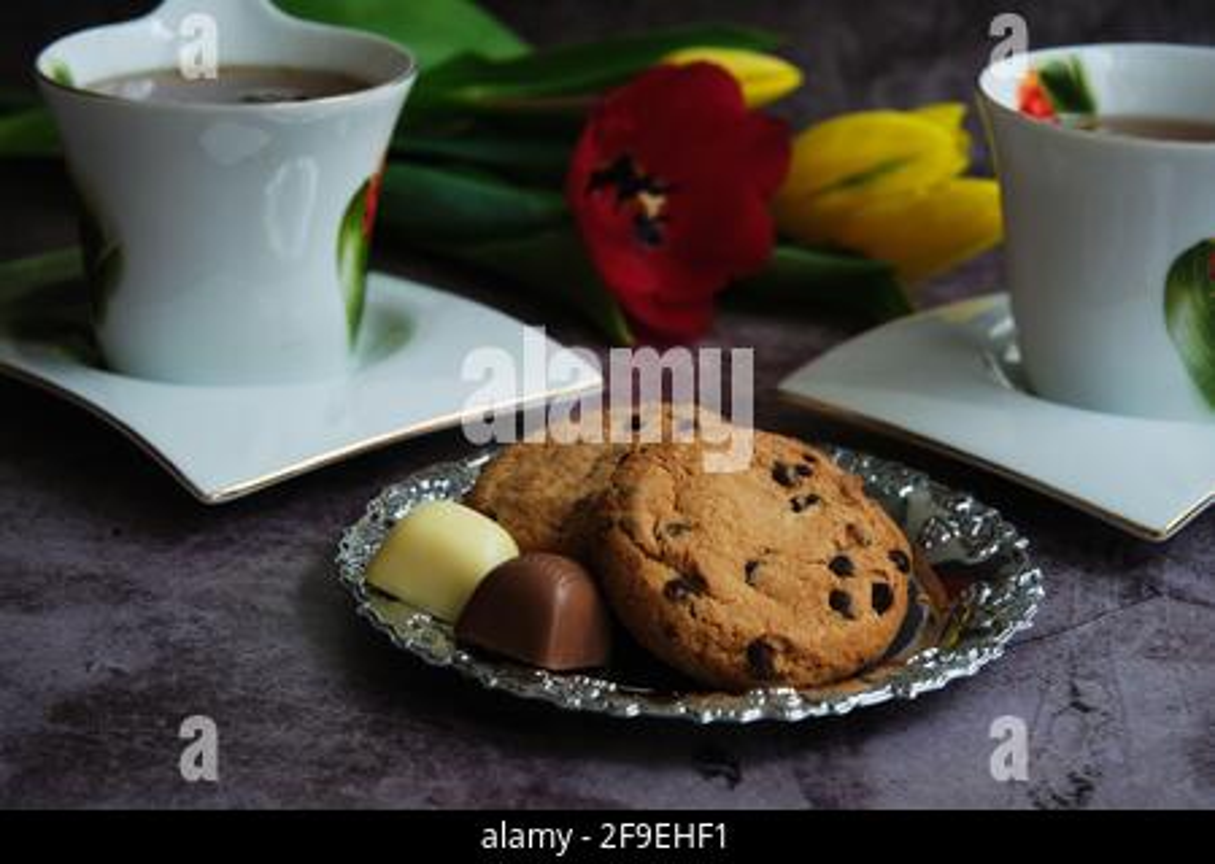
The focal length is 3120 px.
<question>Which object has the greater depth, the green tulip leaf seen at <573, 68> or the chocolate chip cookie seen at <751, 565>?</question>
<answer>The green tulip leaf</answer>
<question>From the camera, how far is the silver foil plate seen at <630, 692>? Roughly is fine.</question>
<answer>64 centimeters</answer>
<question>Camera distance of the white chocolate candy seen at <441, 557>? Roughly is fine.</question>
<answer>67 centimeters</answer>
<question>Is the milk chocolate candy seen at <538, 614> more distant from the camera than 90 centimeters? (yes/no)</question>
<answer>No</answer>
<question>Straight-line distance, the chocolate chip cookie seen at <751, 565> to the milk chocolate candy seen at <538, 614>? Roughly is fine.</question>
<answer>5 centimeters</answer>
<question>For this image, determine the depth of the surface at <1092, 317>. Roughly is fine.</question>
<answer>76 centimeters</answer>
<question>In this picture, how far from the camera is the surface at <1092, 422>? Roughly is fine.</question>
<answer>76 centimeters</answer>
